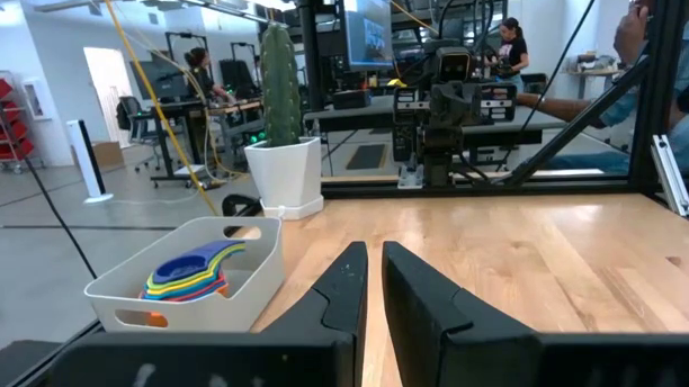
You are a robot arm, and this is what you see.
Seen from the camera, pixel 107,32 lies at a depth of 559.2 centimeters.
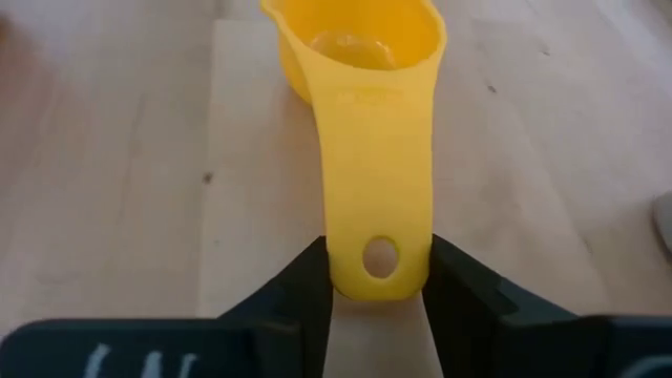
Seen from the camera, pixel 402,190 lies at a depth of 9.7 centimeters.
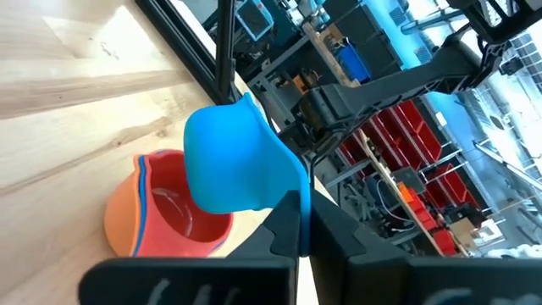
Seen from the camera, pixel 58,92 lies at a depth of 22.0 centimeters.
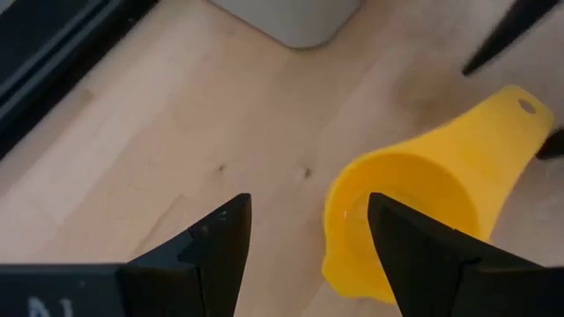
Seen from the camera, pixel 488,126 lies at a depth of 13.1 centimeters.
